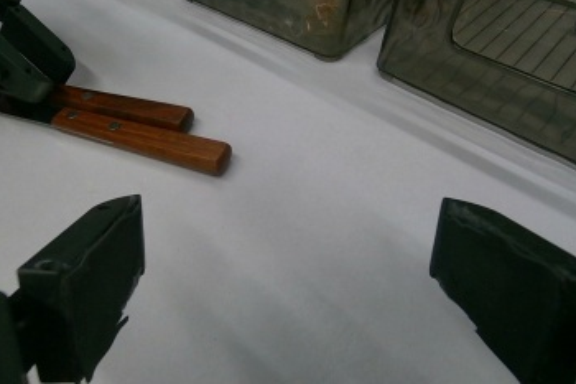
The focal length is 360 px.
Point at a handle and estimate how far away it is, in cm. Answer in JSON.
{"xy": [199, 154], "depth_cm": 16.5}
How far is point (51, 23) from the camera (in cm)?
27.1
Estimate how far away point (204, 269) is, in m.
0.141
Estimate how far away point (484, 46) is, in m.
0.223
